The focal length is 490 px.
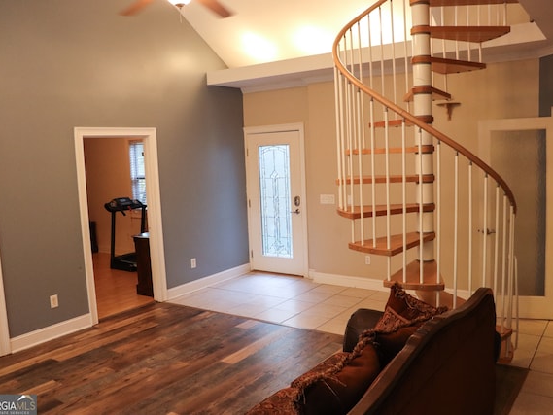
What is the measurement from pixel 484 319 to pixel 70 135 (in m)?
3.90

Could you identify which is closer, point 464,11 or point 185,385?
point 185,385

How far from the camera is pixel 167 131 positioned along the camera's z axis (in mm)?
5603

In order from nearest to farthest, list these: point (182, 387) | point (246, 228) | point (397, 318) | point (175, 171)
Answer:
point (397, 318)
point (182, 387)
point (175, 171)
point (246, 228)

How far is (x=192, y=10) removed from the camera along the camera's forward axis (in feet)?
18.6

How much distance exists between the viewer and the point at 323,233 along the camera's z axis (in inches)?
240

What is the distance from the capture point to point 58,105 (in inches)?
179

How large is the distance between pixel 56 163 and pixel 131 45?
1.54 m

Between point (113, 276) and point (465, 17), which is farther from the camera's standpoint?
point (113, 276)

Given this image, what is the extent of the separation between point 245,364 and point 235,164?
3.28 meters

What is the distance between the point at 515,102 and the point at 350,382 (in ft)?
12.8

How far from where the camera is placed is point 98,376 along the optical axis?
3751 millimetres

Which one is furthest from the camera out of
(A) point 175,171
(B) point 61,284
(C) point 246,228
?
(C) point 246,228

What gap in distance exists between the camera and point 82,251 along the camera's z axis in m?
4.77

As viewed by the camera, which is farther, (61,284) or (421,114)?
(61,284)

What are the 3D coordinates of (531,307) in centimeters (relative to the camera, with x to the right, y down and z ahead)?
(239, 94, 456)

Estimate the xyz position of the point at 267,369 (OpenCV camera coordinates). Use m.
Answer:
(-0.07, 1.23, 3.73)

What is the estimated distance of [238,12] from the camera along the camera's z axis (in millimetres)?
5572

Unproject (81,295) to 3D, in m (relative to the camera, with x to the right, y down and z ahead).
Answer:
(-1.88, 0.85, 4.77)

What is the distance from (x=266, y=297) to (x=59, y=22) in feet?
11.4

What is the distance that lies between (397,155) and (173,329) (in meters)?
2.98

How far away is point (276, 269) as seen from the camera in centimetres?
665

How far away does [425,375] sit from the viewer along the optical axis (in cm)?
182
